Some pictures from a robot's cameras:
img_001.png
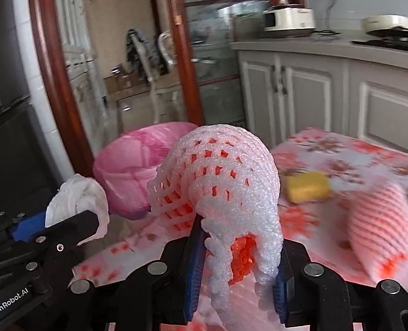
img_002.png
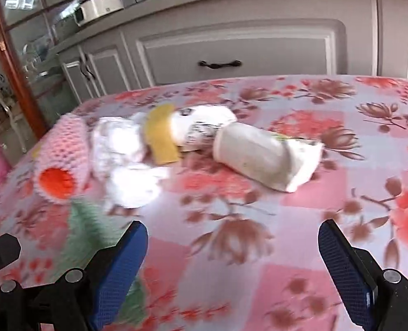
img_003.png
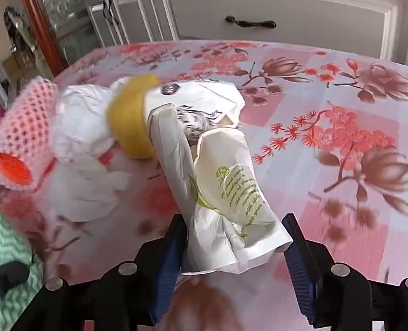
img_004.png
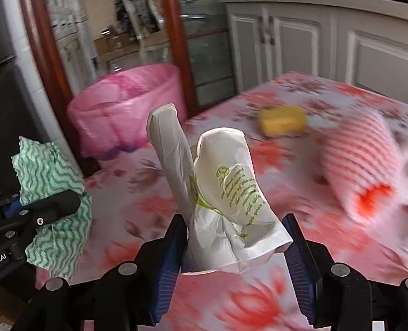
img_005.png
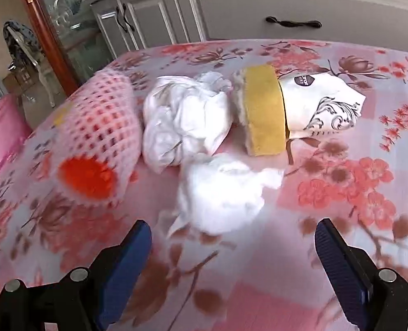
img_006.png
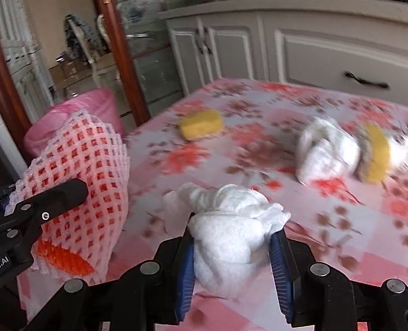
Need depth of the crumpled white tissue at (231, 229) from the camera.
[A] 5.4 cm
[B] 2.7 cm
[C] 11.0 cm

C

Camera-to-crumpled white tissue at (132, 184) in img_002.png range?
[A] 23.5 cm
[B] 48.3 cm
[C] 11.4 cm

A

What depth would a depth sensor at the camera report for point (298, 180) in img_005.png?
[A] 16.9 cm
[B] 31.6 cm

A

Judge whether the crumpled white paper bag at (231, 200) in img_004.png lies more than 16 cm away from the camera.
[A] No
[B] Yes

A

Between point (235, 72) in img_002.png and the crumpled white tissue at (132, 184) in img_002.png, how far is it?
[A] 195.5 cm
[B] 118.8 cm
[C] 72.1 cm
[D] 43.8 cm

D

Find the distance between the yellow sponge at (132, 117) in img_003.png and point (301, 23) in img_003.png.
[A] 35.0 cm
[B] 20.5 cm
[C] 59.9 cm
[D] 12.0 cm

A

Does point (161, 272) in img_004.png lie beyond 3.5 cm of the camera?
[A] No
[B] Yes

B

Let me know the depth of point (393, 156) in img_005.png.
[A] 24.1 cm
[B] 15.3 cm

B

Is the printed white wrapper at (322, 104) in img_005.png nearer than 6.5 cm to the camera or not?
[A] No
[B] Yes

A

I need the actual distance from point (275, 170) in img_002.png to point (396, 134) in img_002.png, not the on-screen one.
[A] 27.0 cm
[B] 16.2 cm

B

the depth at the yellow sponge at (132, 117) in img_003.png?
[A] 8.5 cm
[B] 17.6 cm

B

